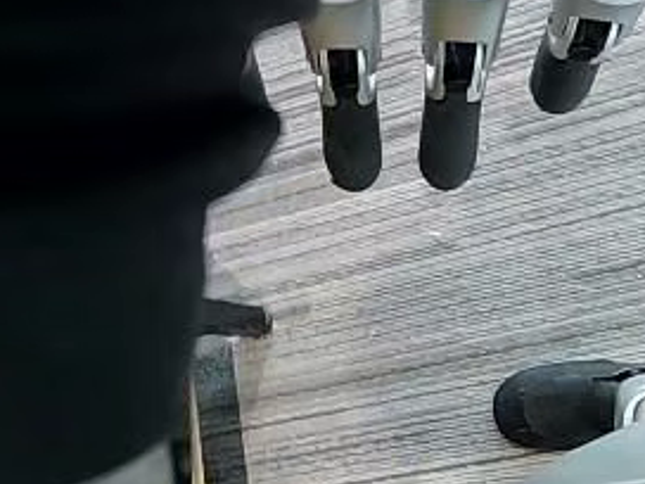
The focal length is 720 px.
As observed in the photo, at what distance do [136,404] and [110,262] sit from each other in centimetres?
1.3

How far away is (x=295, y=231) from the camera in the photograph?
0.64 meters

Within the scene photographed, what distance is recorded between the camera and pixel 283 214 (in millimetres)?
648

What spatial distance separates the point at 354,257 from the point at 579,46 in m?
0.47

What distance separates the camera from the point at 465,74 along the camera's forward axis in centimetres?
16.1

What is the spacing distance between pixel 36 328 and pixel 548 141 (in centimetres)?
55.0

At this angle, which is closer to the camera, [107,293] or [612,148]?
[107,293]

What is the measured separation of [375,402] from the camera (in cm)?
59.1

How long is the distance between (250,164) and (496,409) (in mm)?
518

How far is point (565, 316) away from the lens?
1.755ft

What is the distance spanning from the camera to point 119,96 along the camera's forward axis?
0.157 ft

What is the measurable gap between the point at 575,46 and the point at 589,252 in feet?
1.36

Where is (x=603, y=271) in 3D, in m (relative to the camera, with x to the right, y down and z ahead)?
(0.215, 0.023, 0.527)

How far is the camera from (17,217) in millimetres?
48

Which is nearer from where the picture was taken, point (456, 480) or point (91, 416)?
point (91, 416)

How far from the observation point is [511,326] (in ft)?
1.81

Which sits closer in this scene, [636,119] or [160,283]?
[160,283]

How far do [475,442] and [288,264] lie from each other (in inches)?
8.66

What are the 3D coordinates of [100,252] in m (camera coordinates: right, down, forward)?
(-0.015, 0.001, 0.051)

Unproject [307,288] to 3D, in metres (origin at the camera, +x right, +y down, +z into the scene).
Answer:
(-0.012, 0.040, 0.629)

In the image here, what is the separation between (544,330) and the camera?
54.1 cm
